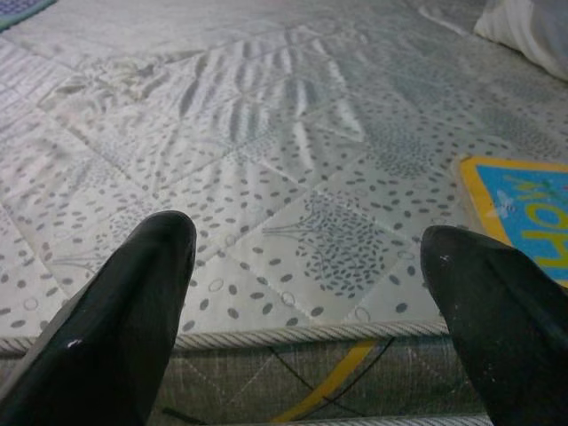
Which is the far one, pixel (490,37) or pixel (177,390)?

pixel (490,37)

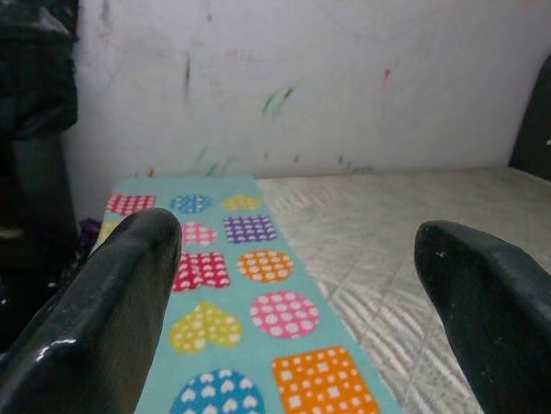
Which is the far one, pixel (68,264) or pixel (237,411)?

pixel (68,264)

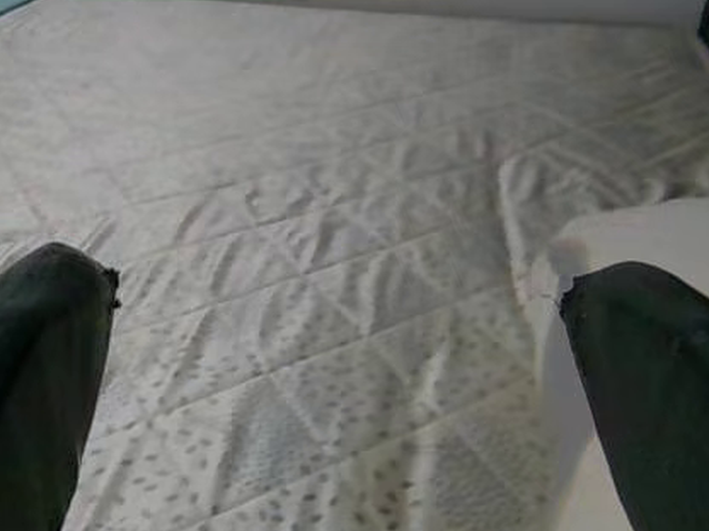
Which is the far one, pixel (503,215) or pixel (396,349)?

pixel (503,215)

